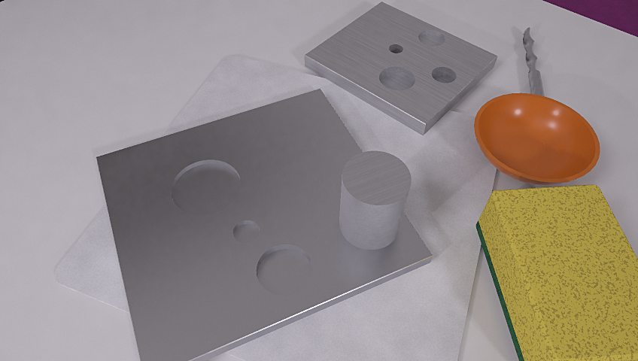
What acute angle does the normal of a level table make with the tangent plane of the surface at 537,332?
1 degree
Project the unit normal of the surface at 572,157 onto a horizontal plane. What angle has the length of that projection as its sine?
45 degrees
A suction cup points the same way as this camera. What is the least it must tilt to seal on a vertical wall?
53 degrees
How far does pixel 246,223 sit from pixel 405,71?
19.6 centimeters
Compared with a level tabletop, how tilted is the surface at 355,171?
0 degrees
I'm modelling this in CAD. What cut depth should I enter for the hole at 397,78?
1.0 centimeters
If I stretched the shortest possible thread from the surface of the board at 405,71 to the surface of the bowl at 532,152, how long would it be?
2.9 centimeters
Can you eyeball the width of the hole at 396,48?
1.3 centimeters
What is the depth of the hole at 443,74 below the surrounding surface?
1.1 centimeters
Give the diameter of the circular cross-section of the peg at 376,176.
4.0 centimeters
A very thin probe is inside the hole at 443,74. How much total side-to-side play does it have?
2.1 centimeters
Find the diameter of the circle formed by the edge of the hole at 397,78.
3.0 centimeters
